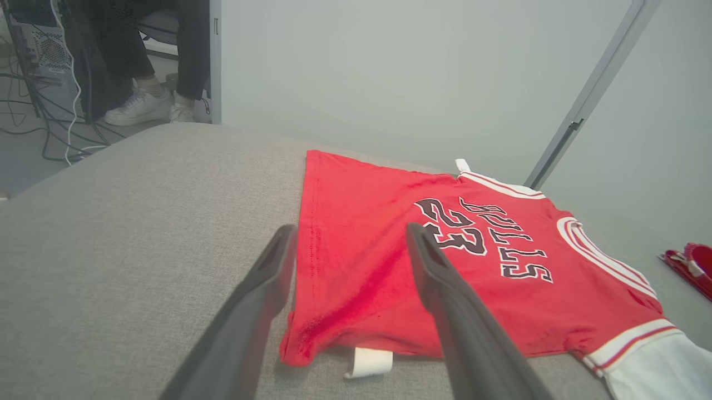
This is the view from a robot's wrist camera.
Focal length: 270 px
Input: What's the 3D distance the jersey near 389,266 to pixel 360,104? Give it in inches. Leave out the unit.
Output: 24.7
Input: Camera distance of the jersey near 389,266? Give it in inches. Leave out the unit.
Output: 9.7
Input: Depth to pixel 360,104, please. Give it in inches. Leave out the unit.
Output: 30.1
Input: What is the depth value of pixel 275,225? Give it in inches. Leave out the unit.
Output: 10.5
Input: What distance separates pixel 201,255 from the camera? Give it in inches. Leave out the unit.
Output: 8.8
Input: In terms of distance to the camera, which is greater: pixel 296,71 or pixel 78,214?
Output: pixel 296,71
